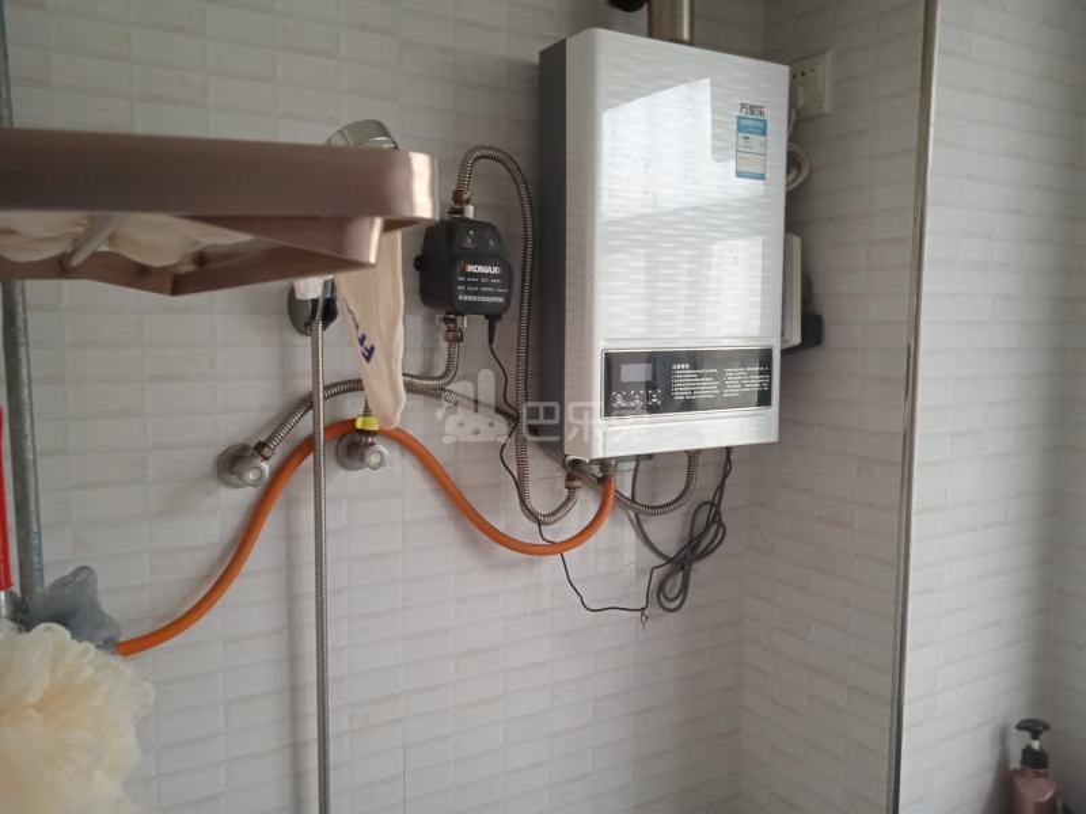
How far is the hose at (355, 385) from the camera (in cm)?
104.5
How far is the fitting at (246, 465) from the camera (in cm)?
99.6
